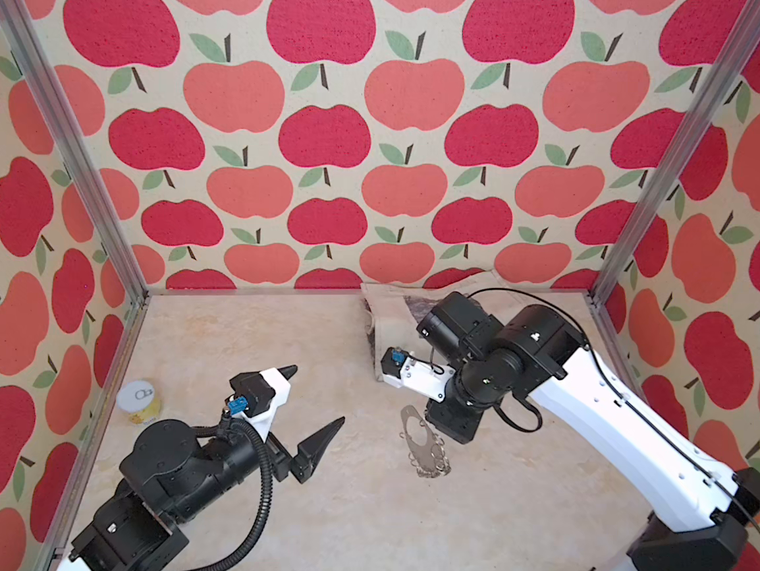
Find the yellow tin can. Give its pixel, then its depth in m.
(137, 399), 0.972 m
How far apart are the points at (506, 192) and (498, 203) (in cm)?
3.1
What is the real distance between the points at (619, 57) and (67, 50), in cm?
98.2
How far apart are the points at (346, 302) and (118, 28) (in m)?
0.711
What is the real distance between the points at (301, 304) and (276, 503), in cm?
51.1
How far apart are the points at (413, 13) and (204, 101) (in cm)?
41.1
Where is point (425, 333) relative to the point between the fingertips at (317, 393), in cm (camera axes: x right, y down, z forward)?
12.8, -7.5, -3.4
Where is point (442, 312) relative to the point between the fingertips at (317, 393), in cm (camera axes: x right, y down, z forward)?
14.3, -9.8, -6.1
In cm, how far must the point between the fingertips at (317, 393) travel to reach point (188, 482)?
19.3
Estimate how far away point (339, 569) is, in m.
0.817
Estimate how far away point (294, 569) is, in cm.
82.1
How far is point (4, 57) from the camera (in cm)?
80.7
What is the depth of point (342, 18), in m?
0.833
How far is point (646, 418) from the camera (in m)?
0.444
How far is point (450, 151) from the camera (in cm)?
100.7
